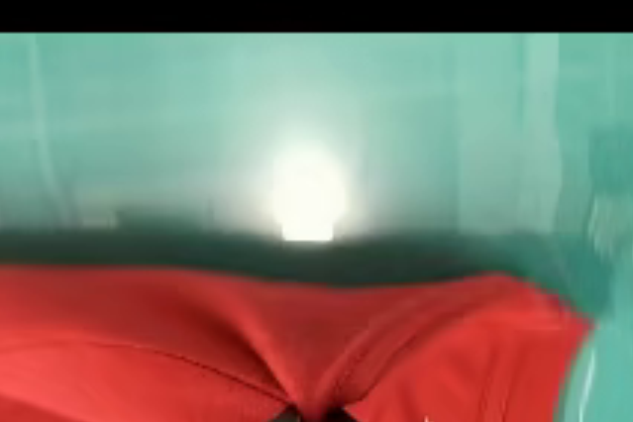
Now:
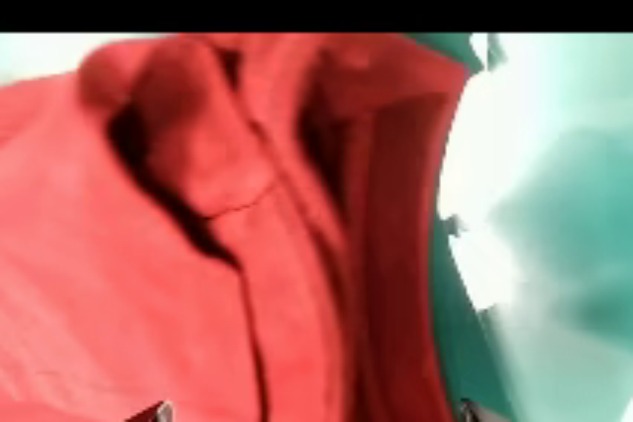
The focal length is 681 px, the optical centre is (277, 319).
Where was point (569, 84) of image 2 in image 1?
out of view
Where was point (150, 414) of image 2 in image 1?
on the gripper
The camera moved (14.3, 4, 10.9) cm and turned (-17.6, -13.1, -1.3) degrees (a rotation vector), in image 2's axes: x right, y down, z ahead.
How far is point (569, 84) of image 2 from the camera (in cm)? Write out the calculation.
Match in image 1: out of view, so can't triangulate
Estimated depth ≈ 16.8 cm
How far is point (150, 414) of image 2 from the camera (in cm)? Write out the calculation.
Match in image 1: it moves with the camera, so can't triangulate
Estimated depth ≈ 15.7 cm
